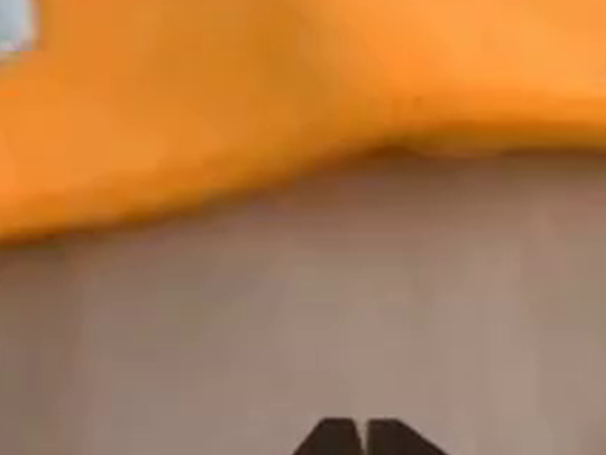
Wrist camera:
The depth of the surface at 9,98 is 16.6 centimeters.
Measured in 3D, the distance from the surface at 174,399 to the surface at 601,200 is 8.7 centimeters.
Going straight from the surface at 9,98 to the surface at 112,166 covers 2.4 centimeters.
